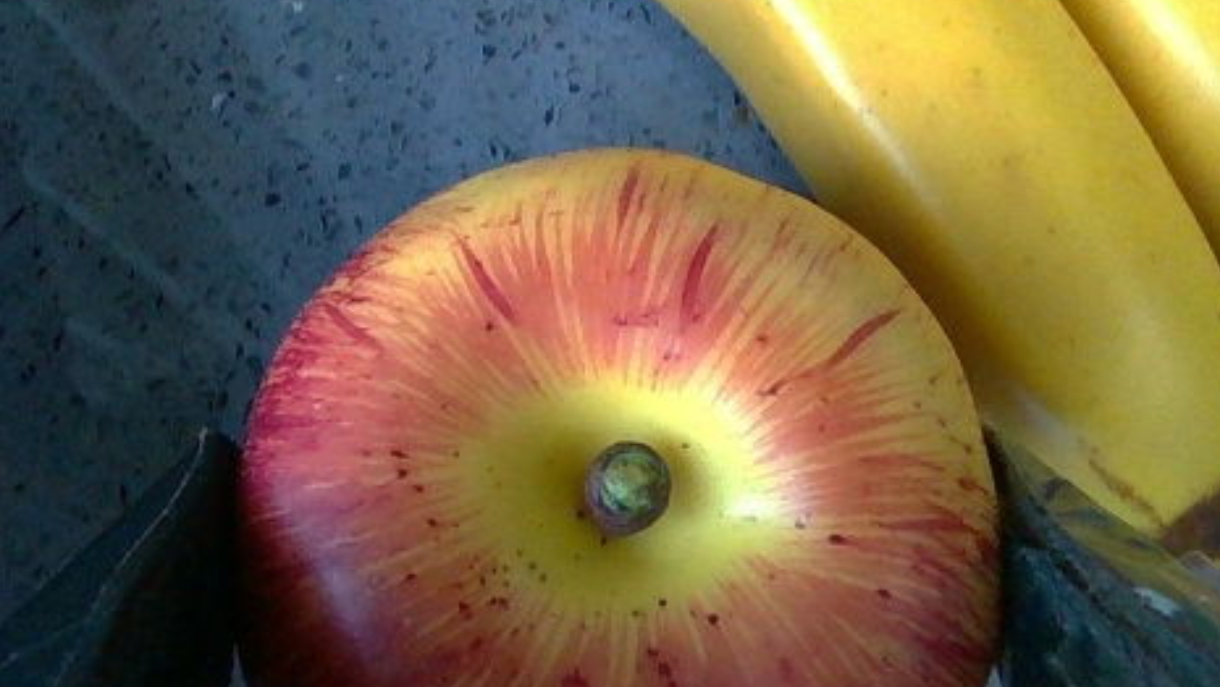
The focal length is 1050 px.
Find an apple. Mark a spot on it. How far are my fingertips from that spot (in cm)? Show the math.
Where the fingertips would meet: pixel (589, 468), depth ≈ 10.2 cm
Apple: pixel (620, 494), depth ≈ 8.0 cm
Ahead = object depth - fingertip depth = 8.0 - 10.2 = -2.2 cm
Right of the fingertips ≈ 0.1 cm
Down from the fingertips ≈ -0.2 cm
Distance = sqrt(ahead^2 + right^2 + down^2) = sqrt((-2.2)^2 + 0.1^2 + (-0.2)^2) = 2.2 cm
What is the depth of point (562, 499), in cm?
8.2
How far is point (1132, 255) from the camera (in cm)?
11.7
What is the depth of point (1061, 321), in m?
0.117
